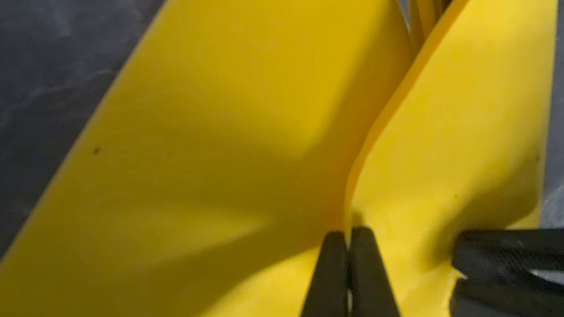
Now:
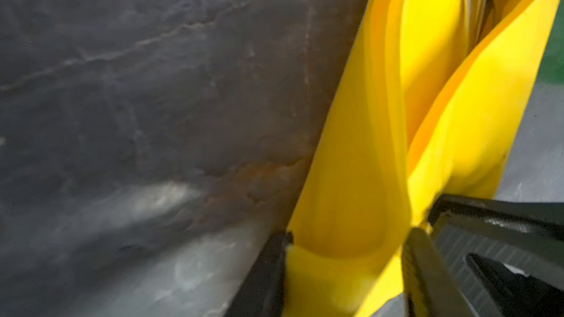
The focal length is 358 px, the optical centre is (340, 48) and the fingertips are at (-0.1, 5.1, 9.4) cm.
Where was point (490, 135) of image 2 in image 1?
[499, 137]
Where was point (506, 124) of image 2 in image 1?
[524, 112]
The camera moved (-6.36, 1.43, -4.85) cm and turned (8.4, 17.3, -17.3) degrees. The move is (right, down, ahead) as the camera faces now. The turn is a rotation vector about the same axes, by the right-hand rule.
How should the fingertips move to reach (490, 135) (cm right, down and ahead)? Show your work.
Same point in image 1: (499, 137)
Lens distortion: small
Without the rotation = (499, 137) rotated by (-8.4, -17.3, 17.3) degrees = (348, 214)
Shift in x = 348 - 490 = -142 px
Pixels from centre = 348 - 340 = 8 px
Depth = (focal length * move right - pixels from centre * move ahead) / shift = (358 * (-6.36) - 8 * (-4.85)) / (-142) = (-2276.88 - (-38.8)) / (-142) = -2238.08 / (-142) = 15.8 cm
Right of the camera ~ 6.6 cm
Down from the camera ~ 3.6 cm
Offset = (right, down, depth) - fingertips = (6.6, 3.6, 15.8) - (-0.1, 5.1, 9.4) = (6.7, -1.5, 6.4) cm
Between the fingers? no
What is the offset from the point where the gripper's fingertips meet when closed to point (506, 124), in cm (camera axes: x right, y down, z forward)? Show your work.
Same point in image 1: (524, 112)
Lens distortion: small
Without the rotation = (524, 112) rotated by (-8.4, -17.3, 17.3) degrees = (376, 194)
Shift in x = 376 - 506 = -130 px
Pixels from centre = 376 - 340 = 36 px
Depth = (focal length * move right - pixels from centre * move ahead) / shift = (358 * (-6.36) - 36 * (-4.85)) / (-130) = (-2276.88 - (-174.6)) / (-130) = -2102.28 / (-130) = 16.2 cm
Right of the camera ~ 7.5 cm
Down from the camera ~ 3.2 cm
Offset = (right, down, depth) - fingertips = (7.5, 3.2, 16.2) - (-0.1, 5.1, 9.4) = (7.6, -1.9, 6.8) cm
Between the fingers? no
